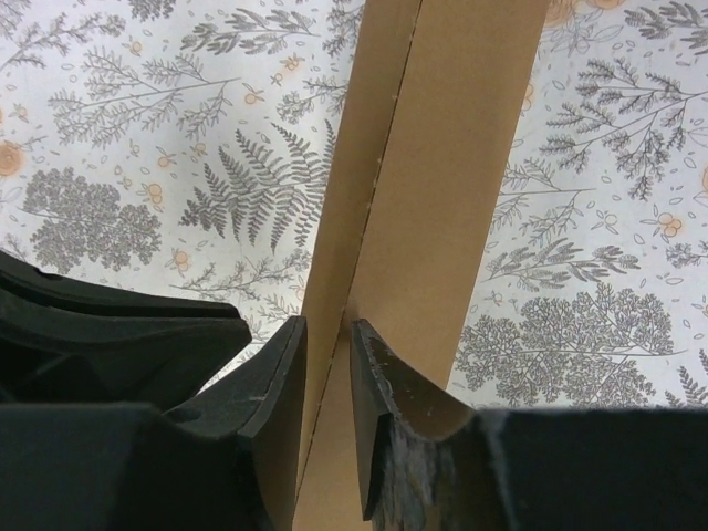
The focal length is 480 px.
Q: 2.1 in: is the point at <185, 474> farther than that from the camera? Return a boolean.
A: false
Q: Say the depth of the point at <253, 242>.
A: roughly 38.1 cm
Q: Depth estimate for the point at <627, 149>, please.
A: roughly 35.3 cm
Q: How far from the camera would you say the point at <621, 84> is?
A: roughly 35.1 cm
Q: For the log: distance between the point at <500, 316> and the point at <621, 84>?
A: roughly 18.7 cm
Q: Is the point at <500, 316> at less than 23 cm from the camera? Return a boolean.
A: false
